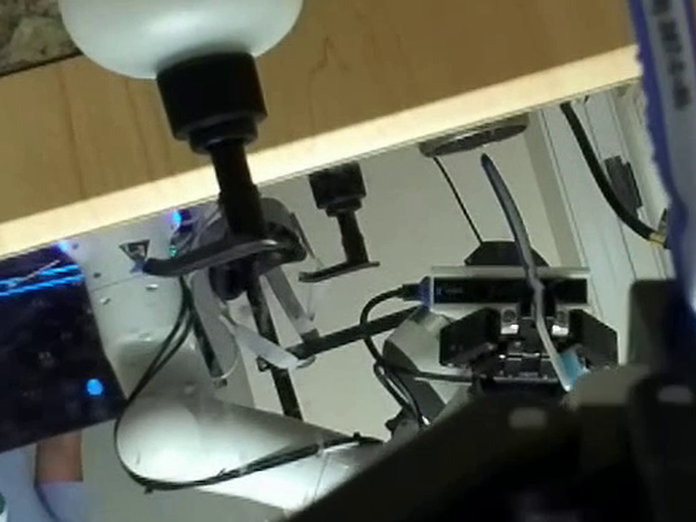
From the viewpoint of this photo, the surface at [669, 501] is 9 cm away.
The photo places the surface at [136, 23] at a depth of 29 cm.
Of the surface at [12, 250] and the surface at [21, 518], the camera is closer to the surface at [12, 250].
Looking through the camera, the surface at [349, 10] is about 41 cm away.
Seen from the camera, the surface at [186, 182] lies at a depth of 43 cm.
